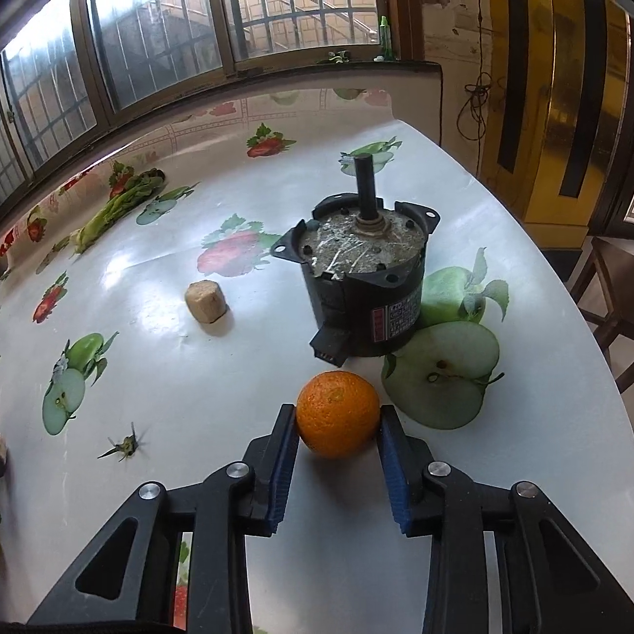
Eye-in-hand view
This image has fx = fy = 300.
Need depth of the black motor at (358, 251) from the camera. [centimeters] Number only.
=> 12.0
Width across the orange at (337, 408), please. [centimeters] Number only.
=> 3.1
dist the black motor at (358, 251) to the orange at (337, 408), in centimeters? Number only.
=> 6.3
